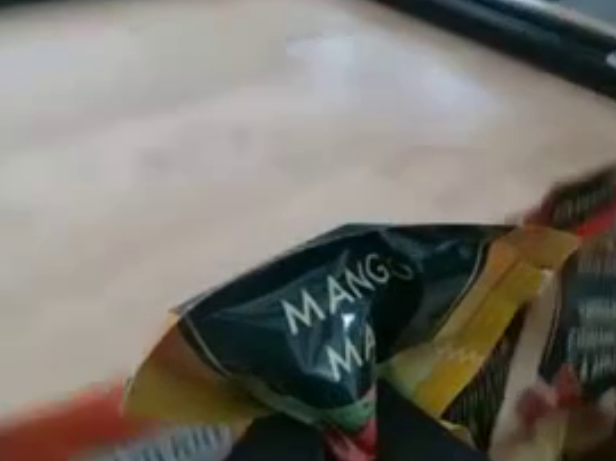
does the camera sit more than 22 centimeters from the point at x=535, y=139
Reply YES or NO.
YES
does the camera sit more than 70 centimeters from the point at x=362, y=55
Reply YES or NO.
NO
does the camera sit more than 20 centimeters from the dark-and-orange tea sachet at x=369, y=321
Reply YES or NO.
NO
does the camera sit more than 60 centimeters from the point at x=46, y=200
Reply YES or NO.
NO
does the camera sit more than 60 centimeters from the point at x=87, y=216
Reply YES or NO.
NO
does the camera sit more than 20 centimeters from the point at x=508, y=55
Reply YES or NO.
YES
